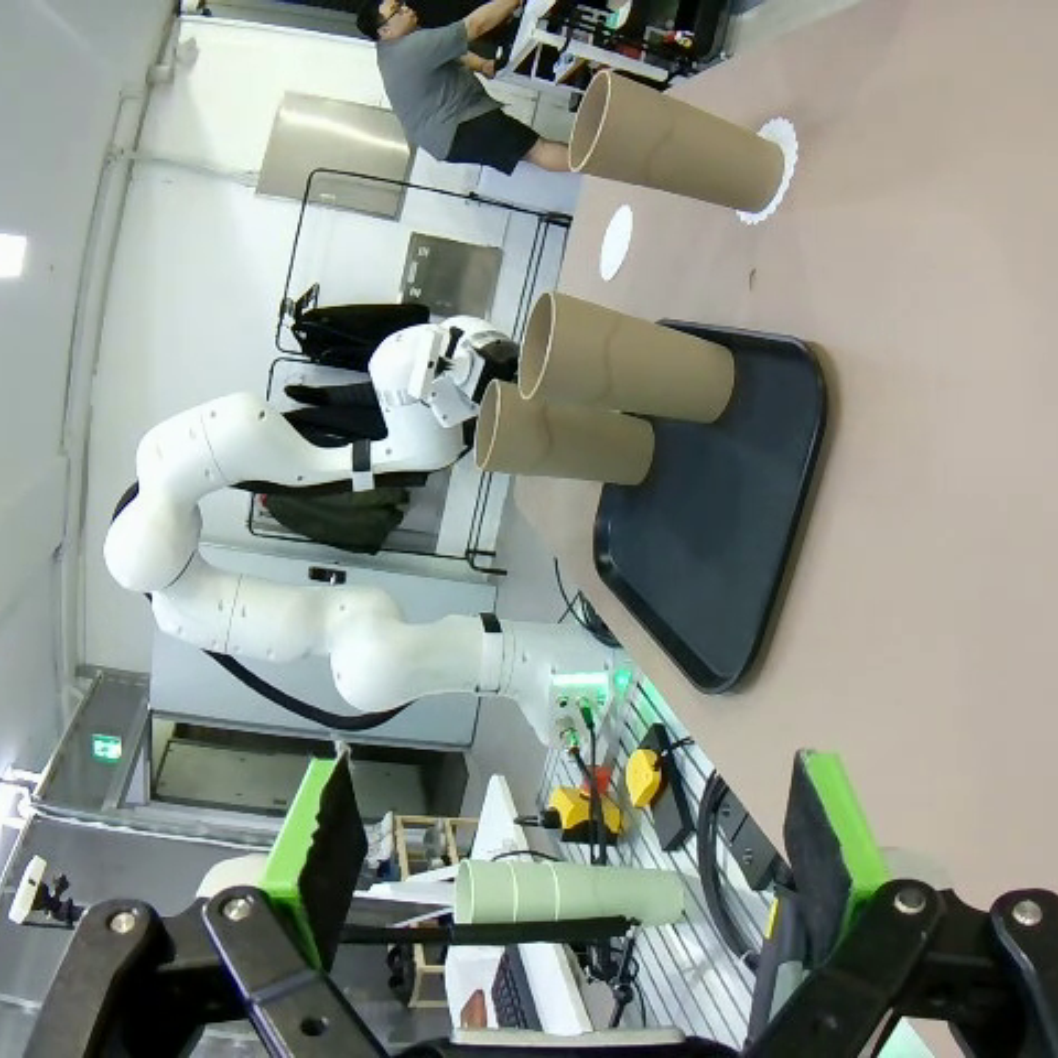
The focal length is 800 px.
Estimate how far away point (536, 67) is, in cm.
315.8
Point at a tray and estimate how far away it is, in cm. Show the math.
Location: (693, 545)
Edge pixels: (657, 642), (762, 335)
Span in pixels = sqrt((762 - 657)**2 + (642 - 335)**2) = 324 px
Actual span ~ 26.5 cm
Distance from the camera = focal length * actual span / span in pixels = 800 * 26.5 / 324 = 65.4 cm
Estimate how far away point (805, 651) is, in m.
0.489
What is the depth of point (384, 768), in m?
5.468
